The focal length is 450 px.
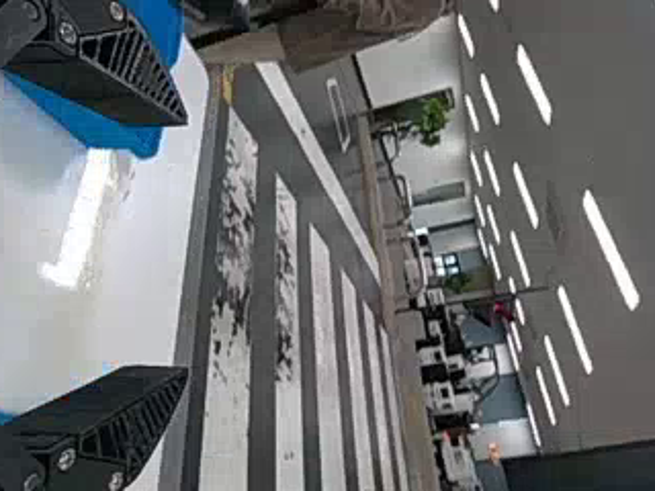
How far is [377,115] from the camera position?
10.298m

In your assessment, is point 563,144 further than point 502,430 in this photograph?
No

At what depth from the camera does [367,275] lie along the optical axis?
639.9cm

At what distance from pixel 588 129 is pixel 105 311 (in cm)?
482.7

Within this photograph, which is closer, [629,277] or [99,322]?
[99,322]

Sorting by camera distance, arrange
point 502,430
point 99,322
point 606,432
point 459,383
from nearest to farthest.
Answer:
point 99,322 → point 606,432 → point 459,383 → point 502,430

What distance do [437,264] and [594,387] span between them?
6428 millimetres

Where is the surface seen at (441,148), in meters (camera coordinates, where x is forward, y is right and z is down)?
(10.493, 2.722, -2.328)

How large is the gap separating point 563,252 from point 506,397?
304.19 inches

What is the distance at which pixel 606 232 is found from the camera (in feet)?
14.067

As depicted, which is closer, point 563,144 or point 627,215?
point 627,215

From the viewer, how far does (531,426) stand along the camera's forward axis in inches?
472.08

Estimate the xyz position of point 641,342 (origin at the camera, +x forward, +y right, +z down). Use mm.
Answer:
(4060, 2982, 923)

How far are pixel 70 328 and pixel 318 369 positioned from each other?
3.114 meters

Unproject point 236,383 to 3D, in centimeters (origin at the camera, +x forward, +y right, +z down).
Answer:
(224.8, -45.3, 69.2)

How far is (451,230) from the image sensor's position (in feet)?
38.815

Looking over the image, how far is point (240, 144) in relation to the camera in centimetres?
301.6

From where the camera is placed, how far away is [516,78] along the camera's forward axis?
21.194ft

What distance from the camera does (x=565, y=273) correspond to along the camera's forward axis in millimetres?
6276

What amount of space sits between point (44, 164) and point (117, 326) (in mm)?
199

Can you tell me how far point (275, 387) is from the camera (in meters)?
2.669

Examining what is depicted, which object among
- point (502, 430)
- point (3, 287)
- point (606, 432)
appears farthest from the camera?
point (502, 430)

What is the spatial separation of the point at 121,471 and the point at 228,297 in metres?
2.247
